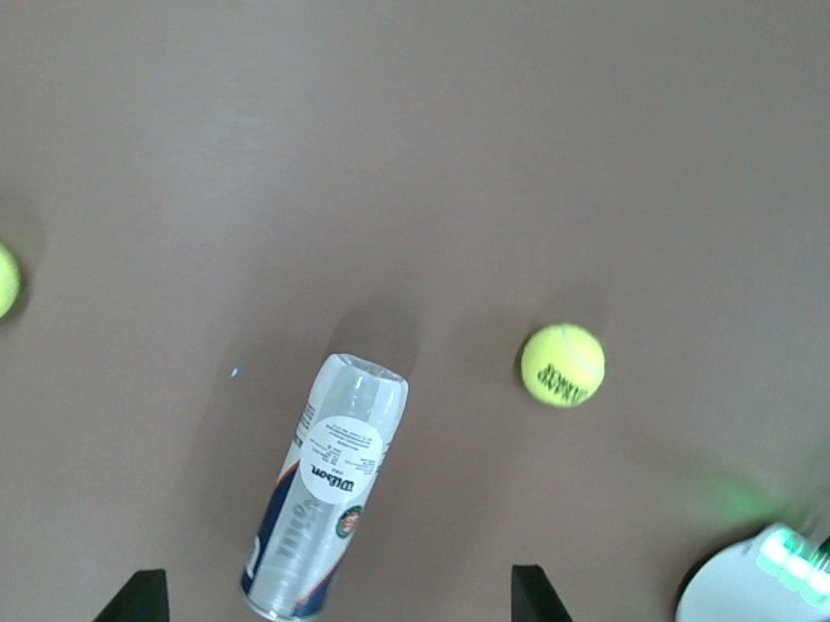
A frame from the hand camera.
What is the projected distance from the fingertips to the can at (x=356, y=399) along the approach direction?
Close to 0.273 m.

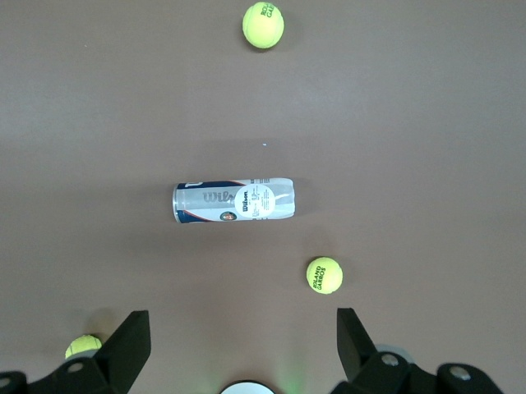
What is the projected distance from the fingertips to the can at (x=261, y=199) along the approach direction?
Close to 0.386 m.

